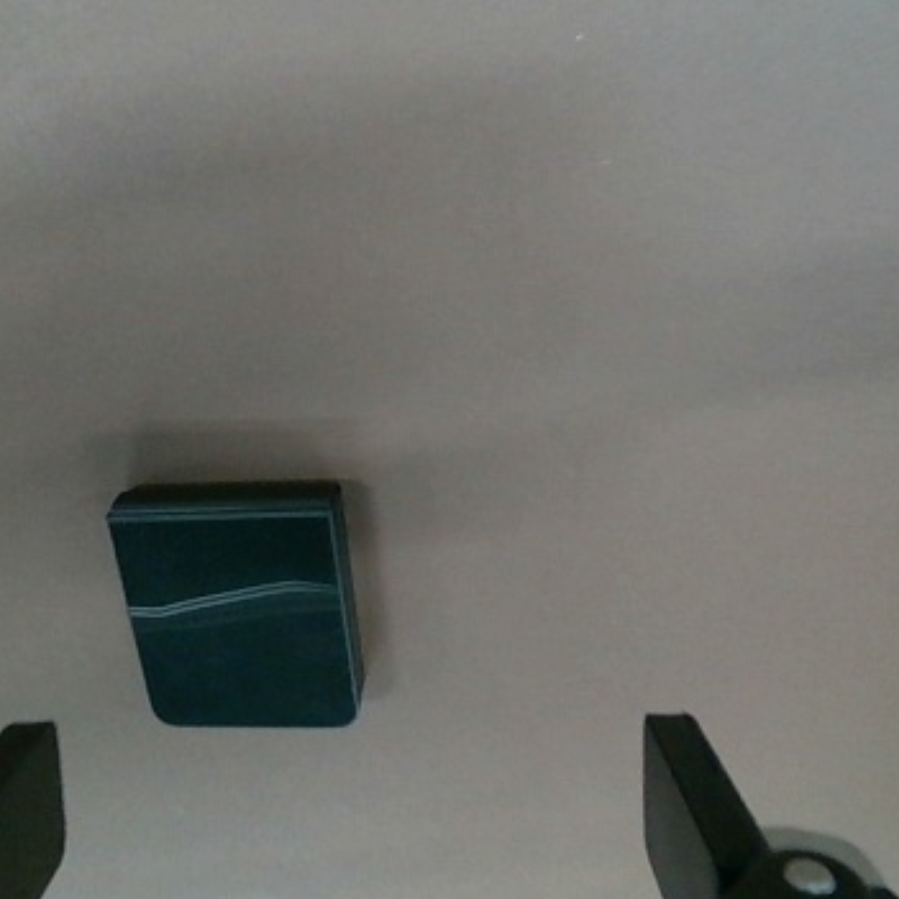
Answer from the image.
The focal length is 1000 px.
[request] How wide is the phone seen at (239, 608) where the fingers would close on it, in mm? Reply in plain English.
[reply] The width across the phone seen at (239, 608) works out to 71 mm.
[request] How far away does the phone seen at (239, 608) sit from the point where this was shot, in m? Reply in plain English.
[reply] The depth of the phone seen at (239, 608) is 0.302 m.
